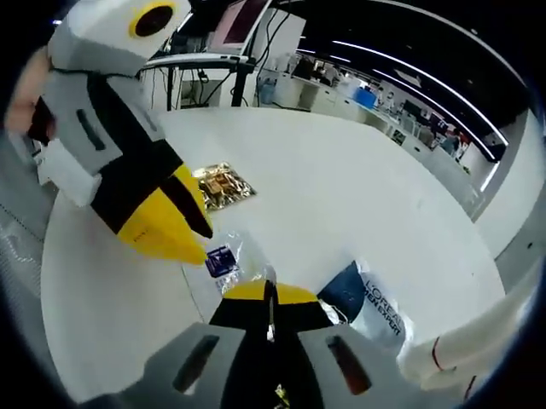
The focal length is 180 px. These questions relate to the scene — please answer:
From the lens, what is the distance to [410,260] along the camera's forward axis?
17.3 centimetres

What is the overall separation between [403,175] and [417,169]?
0.26m

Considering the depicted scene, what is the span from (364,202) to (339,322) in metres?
0.18

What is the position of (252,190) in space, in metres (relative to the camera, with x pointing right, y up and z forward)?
(-0.020, 0.014, 0.193)

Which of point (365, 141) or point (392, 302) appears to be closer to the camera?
point (392, 302)

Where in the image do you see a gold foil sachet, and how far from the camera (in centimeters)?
[223, 186], 18.6 centimeters

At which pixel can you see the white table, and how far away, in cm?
[340,187], 24.2 cm

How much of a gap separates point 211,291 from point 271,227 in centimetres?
8.0

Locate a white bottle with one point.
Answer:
[461, 342]

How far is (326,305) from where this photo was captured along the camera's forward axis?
4.57 inches

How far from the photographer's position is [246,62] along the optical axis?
1.156 ft

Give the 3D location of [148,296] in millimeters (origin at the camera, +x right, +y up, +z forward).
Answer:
(-85, -65, 90)

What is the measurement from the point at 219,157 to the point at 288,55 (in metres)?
3.87

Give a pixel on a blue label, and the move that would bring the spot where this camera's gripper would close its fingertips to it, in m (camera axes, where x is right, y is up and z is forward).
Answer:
[223,260], offset (-0.048, 0.012, 0.001)

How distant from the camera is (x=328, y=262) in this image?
0.488 ft

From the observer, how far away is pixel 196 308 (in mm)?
97

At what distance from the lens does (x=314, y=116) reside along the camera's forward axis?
1.705 feet

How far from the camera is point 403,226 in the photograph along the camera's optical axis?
22.0 cm

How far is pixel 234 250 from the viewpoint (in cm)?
13.7

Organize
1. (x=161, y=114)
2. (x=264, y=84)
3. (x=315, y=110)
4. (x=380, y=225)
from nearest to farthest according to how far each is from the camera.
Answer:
1. (x=380, y=225)
2. (x=161, y=114)
3. (x=315, y=110)
4. (x=264, y=84)

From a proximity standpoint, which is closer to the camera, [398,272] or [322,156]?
[398,272]
